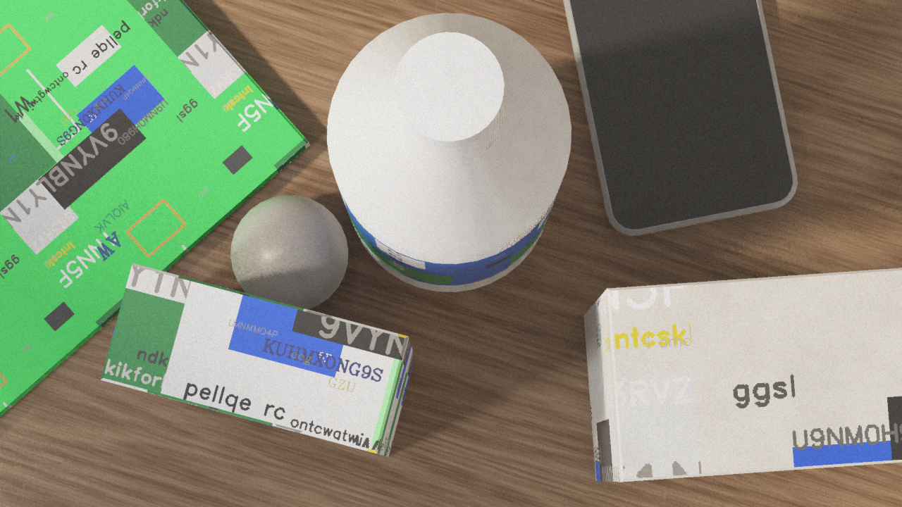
What's the distance from my viewpoint to the point at (501, 377), in mm? Tell me briefly. -> Depth: 1118 mm.
Less than 2000 mm between the lens and the ball at (289, 251)? (yes/no) -> yes
Checking: how far is the bottle at (449, 149) from my camera right now, in mm? Tell me briefly. -> Somewhere near 848 mm.
what's the real distance the box at (259, 360) to the ball at (289, 251)
[mm] Tell me briefly. -> 141 mm
What's the depth of the box at (259, 360) in this frame, in mm? Tell me briefly. -> Depth: 942 mm.
i need the depth for the point at (752, 264)
[mm] Tell me briefly. -> The point at (752, 264) sits about 1122 mm away.
